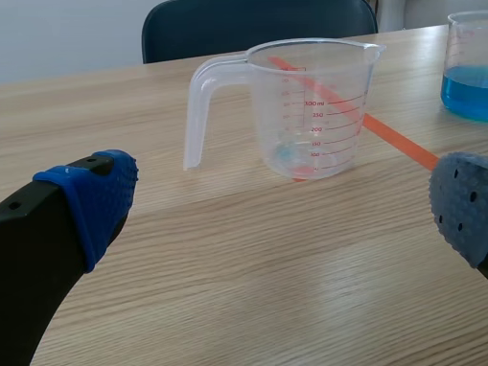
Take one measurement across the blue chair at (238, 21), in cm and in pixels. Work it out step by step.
True span ≈ 42.5 cm
Edge pixels: (142, 34), (368, 4)
Span in the image = √((368 − 142)² + (34 − 4)²) = 228 px
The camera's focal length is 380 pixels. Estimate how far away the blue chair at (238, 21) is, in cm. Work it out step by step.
Distance = focal length × true span / span in the image = 380 × 42.5 / 228 = 70.8 cm
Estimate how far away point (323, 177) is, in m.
0.284
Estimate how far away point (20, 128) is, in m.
0.394
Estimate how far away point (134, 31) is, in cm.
148.1
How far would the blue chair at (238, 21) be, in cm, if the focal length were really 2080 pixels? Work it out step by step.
Distance = focal length × true span / span in the image = 2080 × 42.5 / 228 = 387.7 cm
